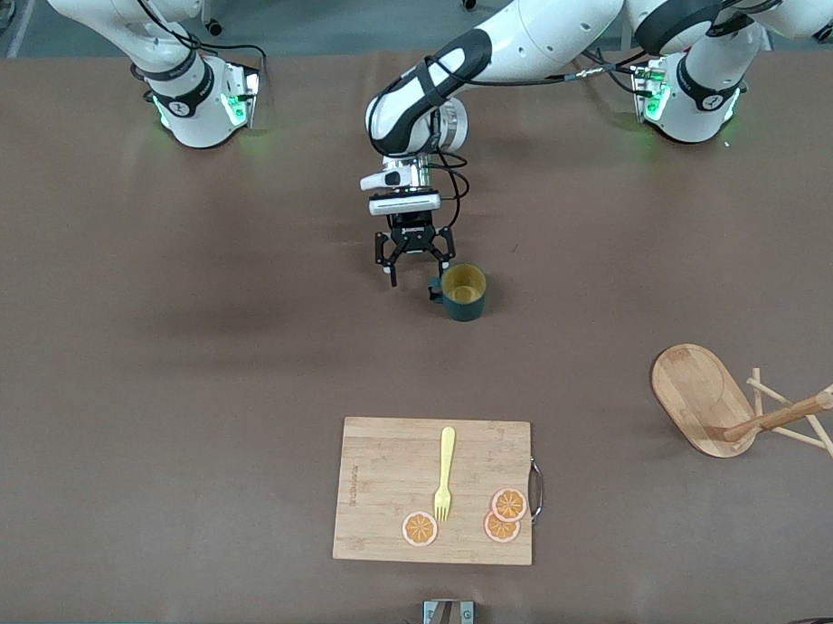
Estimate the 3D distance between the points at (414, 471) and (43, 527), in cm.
64.1
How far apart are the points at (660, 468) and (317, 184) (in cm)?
87.1
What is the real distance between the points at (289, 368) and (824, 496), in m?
0.965
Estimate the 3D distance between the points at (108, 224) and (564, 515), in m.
1.063
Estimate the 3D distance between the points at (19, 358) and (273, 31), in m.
1.858
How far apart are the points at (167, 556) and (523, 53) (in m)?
0.963
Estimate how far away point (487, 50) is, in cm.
79.6
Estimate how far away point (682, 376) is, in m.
1.082
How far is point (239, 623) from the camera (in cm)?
96.4
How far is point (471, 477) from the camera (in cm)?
102.1
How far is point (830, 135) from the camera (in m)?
1.283
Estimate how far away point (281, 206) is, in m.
1.238
